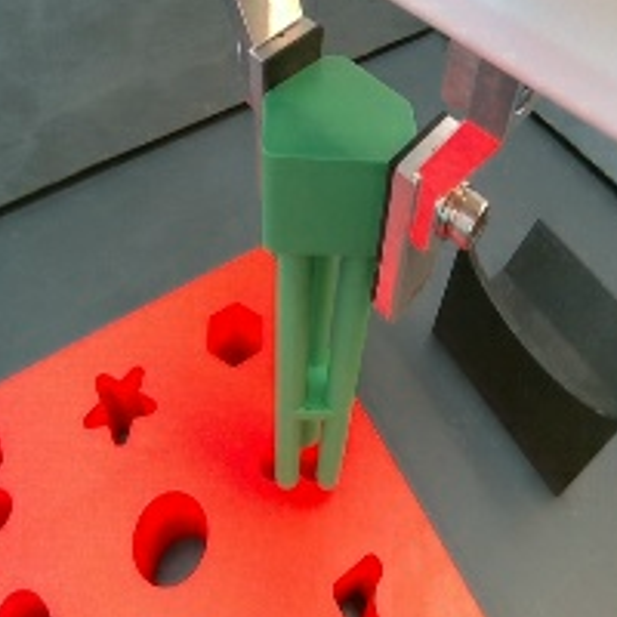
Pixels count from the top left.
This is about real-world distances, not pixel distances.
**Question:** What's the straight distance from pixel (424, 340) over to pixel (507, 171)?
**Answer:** 18.2cm

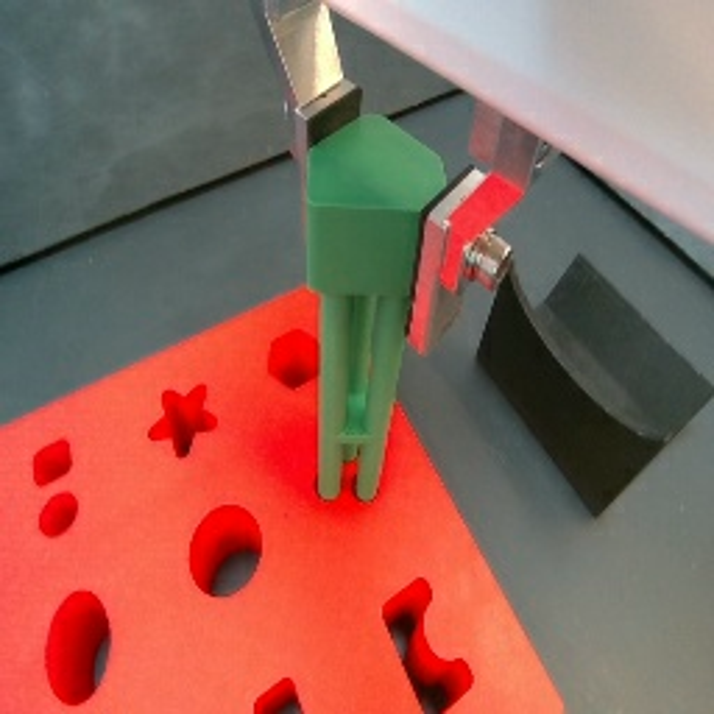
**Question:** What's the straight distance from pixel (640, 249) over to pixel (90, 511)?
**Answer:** 47.2cm

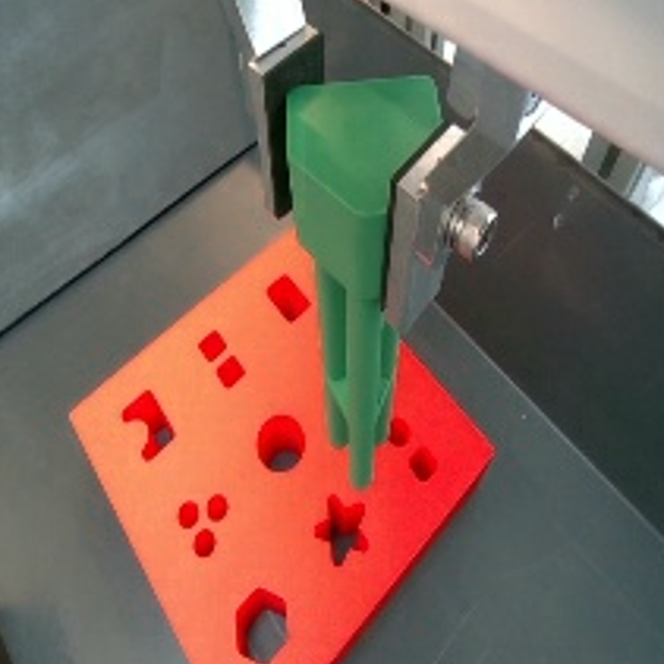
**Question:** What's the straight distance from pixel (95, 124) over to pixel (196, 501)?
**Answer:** 31.8cm

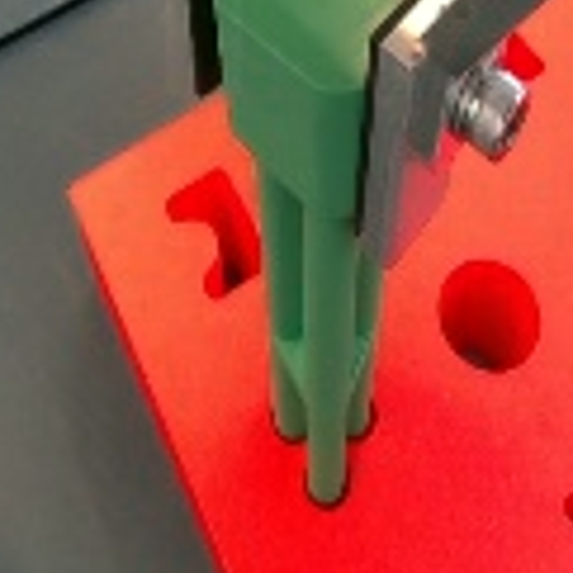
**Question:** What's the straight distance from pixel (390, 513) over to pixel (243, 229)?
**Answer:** 10.2cm

